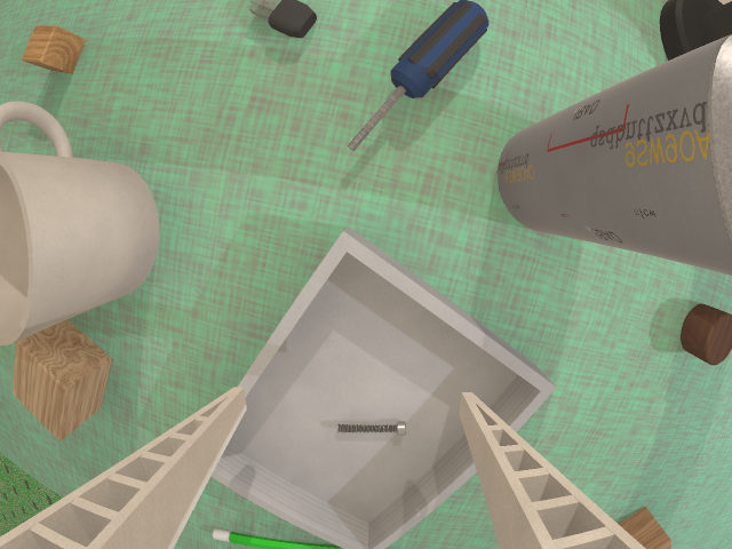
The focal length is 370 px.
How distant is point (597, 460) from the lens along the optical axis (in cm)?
19.6

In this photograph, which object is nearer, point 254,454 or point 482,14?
point 482,14

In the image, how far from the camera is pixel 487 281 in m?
0.176

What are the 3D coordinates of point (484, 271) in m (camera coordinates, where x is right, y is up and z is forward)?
(0.058, 0.001, 0.176)

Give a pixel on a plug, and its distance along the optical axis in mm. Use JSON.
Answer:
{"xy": [285, 16], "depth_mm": 144}

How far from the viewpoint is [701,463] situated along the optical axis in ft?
0.652

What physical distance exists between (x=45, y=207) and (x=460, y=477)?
21.8 centimetres

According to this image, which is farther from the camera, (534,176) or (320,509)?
(320,509)

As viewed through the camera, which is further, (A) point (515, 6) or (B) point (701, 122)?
(A) point (515, 6)

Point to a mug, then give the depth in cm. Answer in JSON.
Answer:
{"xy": [68, 231], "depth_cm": 10.9}

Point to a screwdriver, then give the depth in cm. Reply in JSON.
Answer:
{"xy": [431, 56], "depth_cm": 14.0}

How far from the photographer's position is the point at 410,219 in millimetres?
172

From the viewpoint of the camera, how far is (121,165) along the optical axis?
0.546 feet

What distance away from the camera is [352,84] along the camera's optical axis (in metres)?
0.161

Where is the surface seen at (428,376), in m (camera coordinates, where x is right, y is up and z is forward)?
(0.032, -0.052, 0.183)

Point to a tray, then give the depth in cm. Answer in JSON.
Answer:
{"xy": [368, 381], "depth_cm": 18.5}

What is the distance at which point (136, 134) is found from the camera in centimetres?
16.8

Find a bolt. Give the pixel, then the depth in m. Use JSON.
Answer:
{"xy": [378, 428], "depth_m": 0.184}

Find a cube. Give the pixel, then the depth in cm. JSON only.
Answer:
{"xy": [61, 376], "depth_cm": 15.0}

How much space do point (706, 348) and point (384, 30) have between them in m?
0.253

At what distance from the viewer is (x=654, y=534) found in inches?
6.91

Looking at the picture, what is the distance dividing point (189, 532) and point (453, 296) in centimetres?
26.7

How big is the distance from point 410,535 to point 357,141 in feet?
0.804
